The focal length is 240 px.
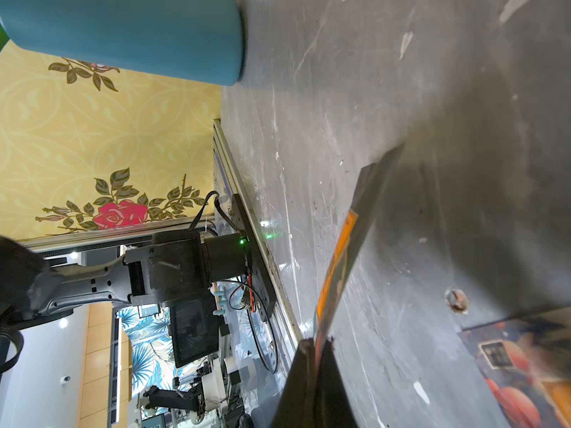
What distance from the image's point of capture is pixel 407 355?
126 mm

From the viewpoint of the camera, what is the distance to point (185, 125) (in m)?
0.54

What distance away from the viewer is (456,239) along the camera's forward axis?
9.5 centimetres

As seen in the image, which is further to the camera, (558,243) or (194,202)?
(194,202)

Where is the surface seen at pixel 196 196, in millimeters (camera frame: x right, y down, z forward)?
(-237, -45, 686)

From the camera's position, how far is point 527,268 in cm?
7.4

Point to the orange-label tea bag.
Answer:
(342, 251)

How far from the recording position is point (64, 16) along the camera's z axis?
24.5 centimetres

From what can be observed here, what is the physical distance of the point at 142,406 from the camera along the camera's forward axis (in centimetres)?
89.1

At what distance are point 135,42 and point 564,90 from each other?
34.3 cm

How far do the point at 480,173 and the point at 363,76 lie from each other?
0.08m

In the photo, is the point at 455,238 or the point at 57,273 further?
the point at 57,273

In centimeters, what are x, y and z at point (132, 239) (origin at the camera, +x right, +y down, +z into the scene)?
(-39.9, 6.3, 68.3)

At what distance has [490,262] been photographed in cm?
8.4

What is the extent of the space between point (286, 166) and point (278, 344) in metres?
0.22

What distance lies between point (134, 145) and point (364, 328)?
56.6 cm

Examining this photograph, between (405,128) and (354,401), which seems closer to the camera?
(405,128)

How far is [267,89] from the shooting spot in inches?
10.44
